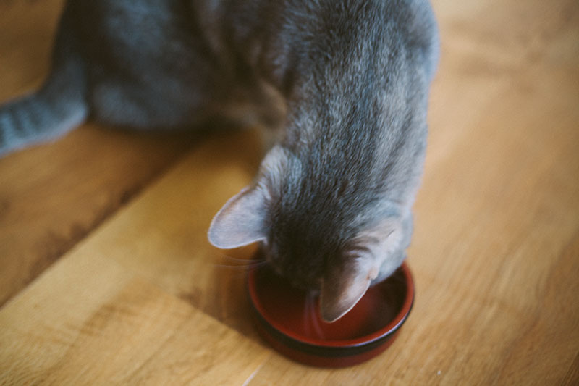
Tell me how far into the scene the red bowl at 323,337 sits, measured from the camera. A rough figure will do. Answer in a sentence.
I'd say 564 mm.
How far does the red bowl at 323,337 extend at its longest? A rough figure will do. Tell me briefly.
around 110 mm
